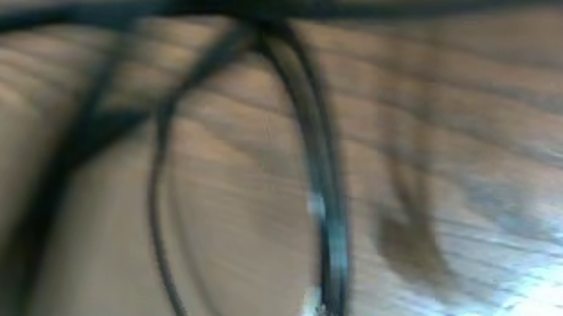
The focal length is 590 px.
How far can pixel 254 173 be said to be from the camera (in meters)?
0.227

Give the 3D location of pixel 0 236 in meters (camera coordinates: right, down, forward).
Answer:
(-0.183, 0.051, 0.371)

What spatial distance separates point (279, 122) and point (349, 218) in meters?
0.044

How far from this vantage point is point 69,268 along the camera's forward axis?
0.322 metres

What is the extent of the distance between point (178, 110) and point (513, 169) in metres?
0.139

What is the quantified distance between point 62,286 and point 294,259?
0.175 meters

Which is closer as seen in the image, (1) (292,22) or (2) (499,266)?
(2) (499,266)

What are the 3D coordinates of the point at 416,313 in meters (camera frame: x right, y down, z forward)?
(0.044, 0.051, 0.191)

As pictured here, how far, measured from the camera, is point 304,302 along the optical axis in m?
0.219

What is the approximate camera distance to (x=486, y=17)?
0.166m

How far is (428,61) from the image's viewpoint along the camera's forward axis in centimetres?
17.8

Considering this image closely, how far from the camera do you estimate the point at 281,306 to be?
0.743 feet

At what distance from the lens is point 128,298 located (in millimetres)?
290

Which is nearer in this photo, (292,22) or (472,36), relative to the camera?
(472,36)

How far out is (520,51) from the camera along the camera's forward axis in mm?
162

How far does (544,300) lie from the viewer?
166mm

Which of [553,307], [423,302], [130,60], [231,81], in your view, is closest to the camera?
[553,307]

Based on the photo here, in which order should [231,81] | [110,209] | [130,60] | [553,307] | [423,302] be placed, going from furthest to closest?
[110,209] > [130,60] > [231,81] > [423,302] > [553,307]

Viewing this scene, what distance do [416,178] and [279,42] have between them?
2.76 inches

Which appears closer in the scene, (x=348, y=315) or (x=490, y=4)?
(x=490, y=4)

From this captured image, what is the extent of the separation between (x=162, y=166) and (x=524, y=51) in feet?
0.520

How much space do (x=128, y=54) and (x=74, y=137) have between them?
64 millimetres

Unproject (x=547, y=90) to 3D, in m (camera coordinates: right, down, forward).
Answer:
(0.071, -0.018, 0.159)
